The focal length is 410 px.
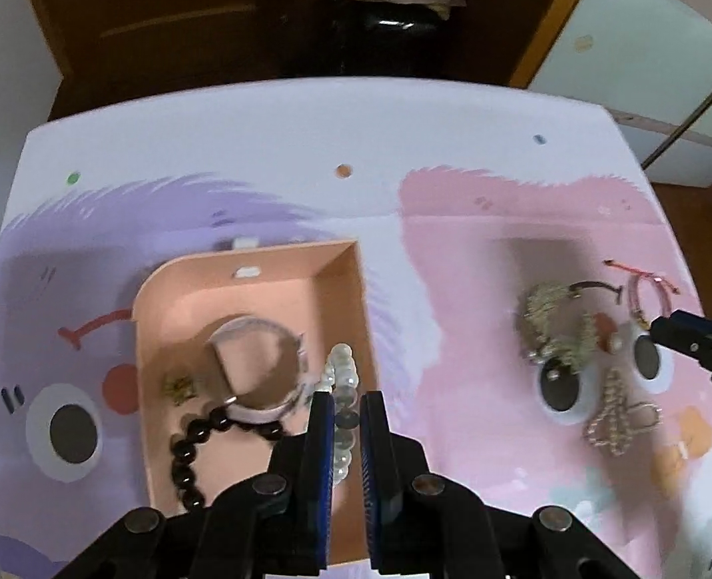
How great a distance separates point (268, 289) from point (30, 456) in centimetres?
21.1

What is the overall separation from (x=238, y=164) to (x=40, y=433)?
0.821ft

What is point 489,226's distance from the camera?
0.317 m

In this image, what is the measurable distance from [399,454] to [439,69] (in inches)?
46.05

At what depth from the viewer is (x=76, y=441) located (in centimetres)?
21.0

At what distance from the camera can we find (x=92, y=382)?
0.743 ft

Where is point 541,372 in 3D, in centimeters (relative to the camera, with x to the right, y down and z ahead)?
(13.7, 6.0, 27.7)

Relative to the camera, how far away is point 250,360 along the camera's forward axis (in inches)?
9.75

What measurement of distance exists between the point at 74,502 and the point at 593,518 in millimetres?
372

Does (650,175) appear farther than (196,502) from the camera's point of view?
Yes

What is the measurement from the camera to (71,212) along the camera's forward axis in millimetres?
267

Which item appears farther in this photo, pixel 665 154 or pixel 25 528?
pixel 665 154

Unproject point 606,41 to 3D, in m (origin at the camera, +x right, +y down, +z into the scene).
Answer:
(0.569, -0.560, 0.670)

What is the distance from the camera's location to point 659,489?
25.3cm

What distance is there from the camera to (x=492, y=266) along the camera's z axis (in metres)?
0.303

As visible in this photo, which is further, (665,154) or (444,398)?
(665,154)

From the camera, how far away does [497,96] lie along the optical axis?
384 mm

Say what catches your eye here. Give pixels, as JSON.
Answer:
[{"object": "pale bangle", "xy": [258, 367]}, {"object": "dark bead bracelet", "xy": [202, 450]}]
